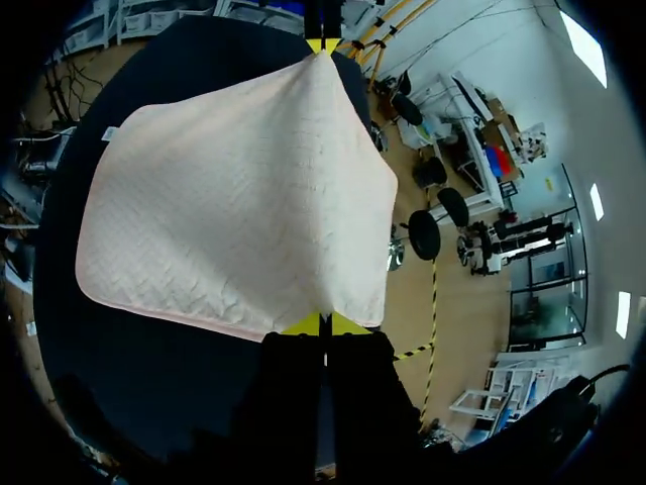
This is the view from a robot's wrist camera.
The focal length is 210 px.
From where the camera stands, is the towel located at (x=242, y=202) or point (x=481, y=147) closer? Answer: the towel located at (x=242, y=202)
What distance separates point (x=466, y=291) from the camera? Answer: 2.06m
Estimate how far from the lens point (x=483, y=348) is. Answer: 2.20m
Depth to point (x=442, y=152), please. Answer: 2.42m
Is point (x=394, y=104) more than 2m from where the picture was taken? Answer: no
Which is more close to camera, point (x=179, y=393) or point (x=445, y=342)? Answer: point (x=179, y=393)
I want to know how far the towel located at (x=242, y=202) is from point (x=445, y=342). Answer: 2.21m
